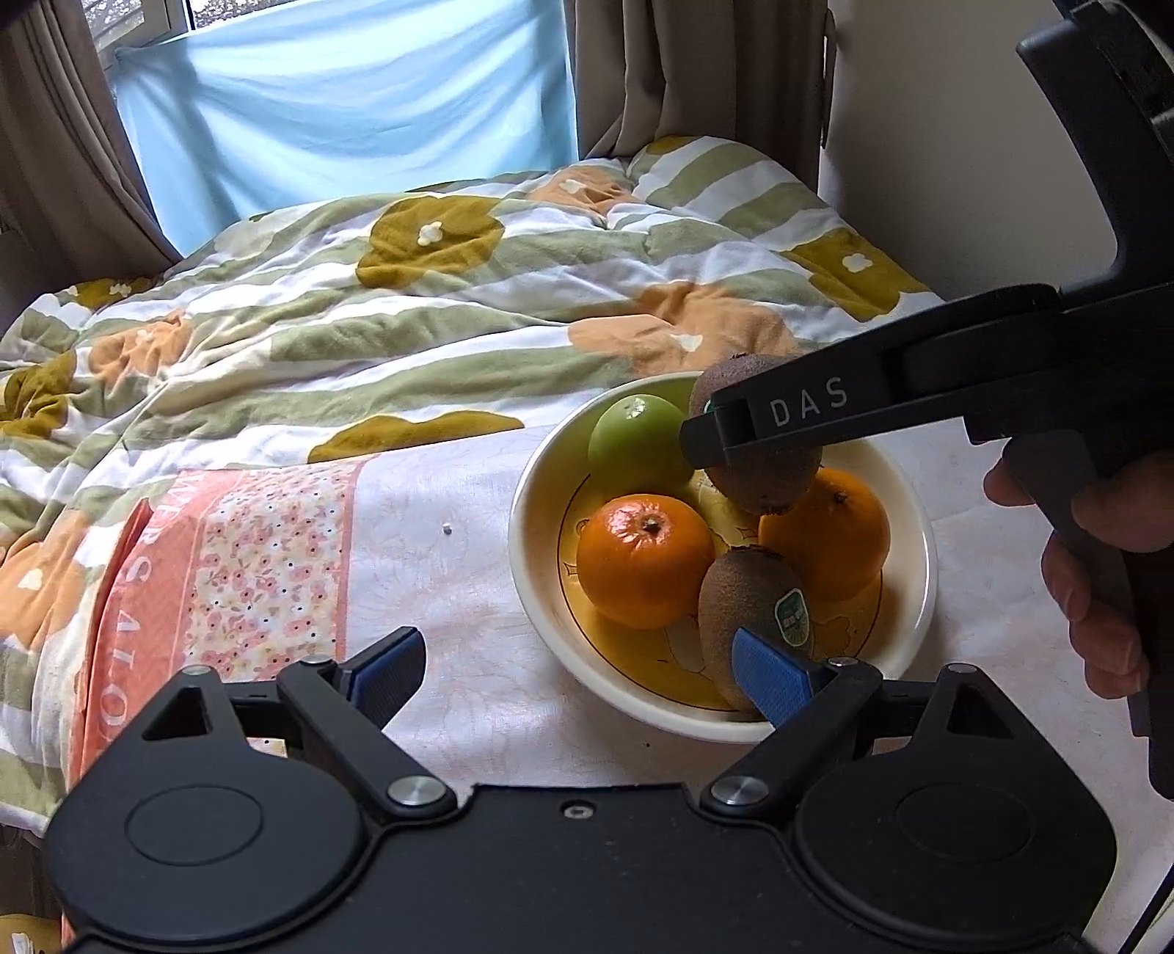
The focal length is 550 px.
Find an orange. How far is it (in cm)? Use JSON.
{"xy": [646, 548], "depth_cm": 21.2}
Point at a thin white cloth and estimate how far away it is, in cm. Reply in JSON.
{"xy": [499, 713], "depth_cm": 22.3}
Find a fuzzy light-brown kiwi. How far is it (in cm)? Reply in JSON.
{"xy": [743, 584], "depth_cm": 19.4}
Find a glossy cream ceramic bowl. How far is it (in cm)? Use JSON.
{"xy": [650, 674], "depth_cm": 22.3}
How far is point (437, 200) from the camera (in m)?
0.83
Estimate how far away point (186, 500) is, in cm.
31.7
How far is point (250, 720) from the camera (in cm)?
8.6
